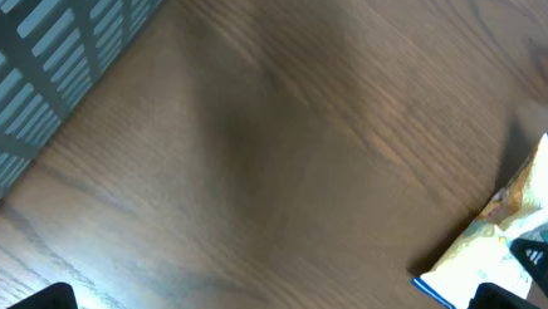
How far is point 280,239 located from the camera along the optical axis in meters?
0.391

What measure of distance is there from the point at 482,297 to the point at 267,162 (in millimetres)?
313

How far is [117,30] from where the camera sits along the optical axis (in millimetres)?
304

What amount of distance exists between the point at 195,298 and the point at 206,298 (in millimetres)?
10

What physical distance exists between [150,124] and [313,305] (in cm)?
23.1

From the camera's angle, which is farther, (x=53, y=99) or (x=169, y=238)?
(x=169, y=238)

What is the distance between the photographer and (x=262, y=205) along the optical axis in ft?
1.283

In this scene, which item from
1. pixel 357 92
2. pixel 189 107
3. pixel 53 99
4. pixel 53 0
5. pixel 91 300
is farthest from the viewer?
pixel 357 92

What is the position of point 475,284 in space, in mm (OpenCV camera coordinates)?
(200, 129, 403)

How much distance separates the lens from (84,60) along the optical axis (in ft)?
0.913

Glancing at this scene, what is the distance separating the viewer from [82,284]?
0.339 metres

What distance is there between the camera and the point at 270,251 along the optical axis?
1.270 ft

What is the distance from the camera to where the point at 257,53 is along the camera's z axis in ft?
1.350

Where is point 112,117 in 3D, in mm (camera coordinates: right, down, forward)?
(-145, -33, 365)

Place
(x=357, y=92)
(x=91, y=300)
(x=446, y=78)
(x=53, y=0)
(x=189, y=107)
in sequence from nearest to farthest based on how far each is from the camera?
(x=53, y=0), (x=91, y=300), (x=189, y=107), (x=357, y=92), (x=446, y=78)

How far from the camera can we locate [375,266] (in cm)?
41.4

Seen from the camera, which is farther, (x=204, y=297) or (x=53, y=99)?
(x=204, y=297)

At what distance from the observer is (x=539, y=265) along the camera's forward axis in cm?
36.7

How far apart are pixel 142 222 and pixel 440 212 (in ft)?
1.013

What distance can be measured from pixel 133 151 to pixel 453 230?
34.2 centimetres

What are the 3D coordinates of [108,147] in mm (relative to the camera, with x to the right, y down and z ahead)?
(-147, -6, 360)

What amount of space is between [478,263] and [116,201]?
347 millimetres
